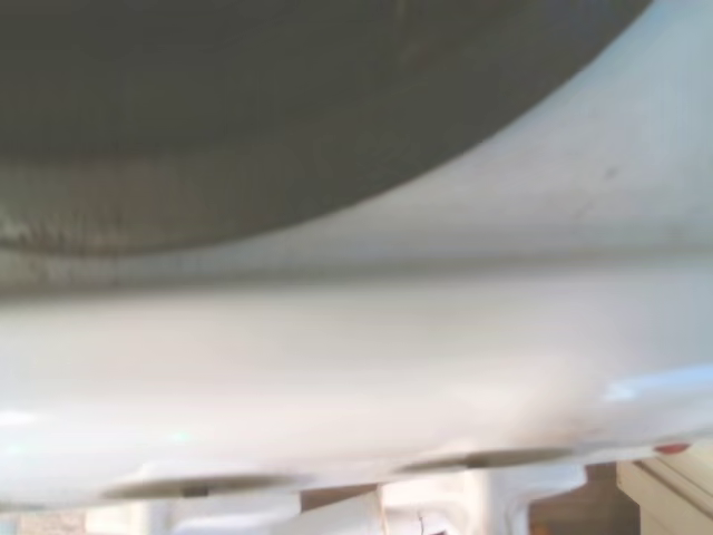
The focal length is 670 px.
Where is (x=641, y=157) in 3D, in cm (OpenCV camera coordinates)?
(4.6, -1.9, 11.3)

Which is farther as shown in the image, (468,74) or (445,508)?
(445,508)

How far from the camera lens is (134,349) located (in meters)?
0.101

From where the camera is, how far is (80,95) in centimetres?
10.5

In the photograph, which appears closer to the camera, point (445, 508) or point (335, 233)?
point (335, 233)

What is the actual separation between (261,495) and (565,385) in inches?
2.98

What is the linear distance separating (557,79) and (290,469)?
3.36 inches

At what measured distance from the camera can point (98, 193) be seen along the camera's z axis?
10.1 cm

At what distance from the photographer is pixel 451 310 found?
0.347 ft

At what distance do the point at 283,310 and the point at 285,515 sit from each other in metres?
0.074

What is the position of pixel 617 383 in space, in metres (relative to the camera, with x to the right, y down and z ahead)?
(0.042, 0.019, 0.111)

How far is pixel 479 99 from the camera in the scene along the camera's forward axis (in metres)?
0.105

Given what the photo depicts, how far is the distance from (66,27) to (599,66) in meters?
0.085

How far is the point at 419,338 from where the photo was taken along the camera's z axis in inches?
4.16

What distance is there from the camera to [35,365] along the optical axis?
0.100 meters

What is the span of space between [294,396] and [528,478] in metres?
0.071

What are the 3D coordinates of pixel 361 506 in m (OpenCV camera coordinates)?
(-0.002, 0.091, 0.261)

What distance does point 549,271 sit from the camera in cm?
10.8

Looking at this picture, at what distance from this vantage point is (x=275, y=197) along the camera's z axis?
0.103 meters
